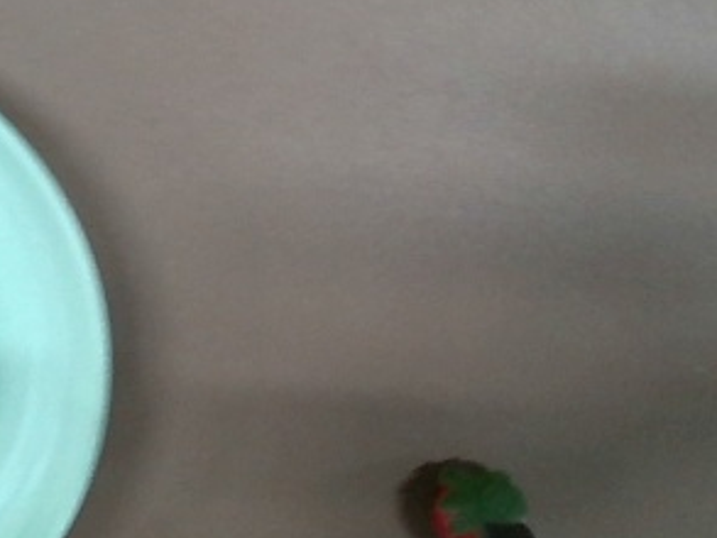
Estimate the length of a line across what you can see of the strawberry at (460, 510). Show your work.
Actual size ≈ 2.8 cm
Edge pixels: (436, 537), (496, 472)
Apparent size = √((496 - 436)² + (537 - 472)²) = 88 px
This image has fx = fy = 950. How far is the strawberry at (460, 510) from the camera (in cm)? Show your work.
Distance from the camera = focal length · actual size / apparent size = 950 · 2.8 / 88 = 30.2 cm
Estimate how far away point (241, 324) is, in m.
0.30
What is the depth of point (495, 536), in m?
0.14
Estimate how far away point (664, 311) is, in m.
0.33
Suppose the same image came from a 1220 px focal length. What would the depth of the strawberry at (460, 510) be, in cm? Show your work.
Distance from the camera = focal length · actual size / apparent size = 1220 · 2.8 / 88 = 38.8 cm
